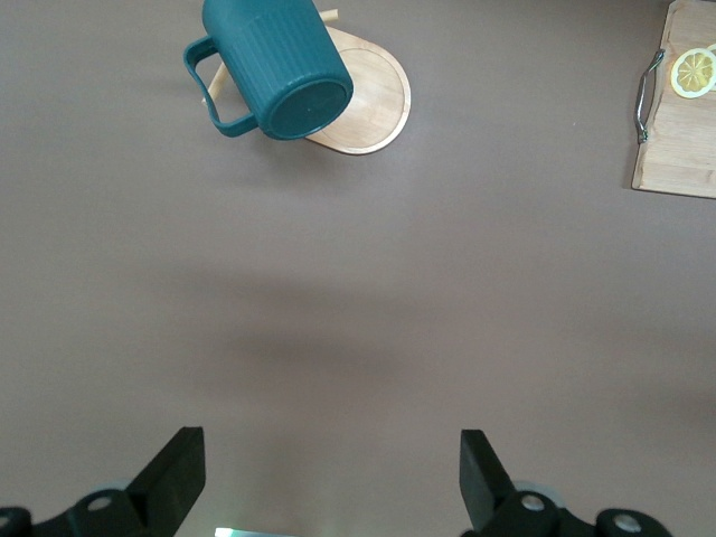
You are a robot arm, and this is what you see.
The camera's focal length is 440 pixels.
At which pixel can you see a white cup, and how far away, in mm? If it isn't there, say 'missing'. missing
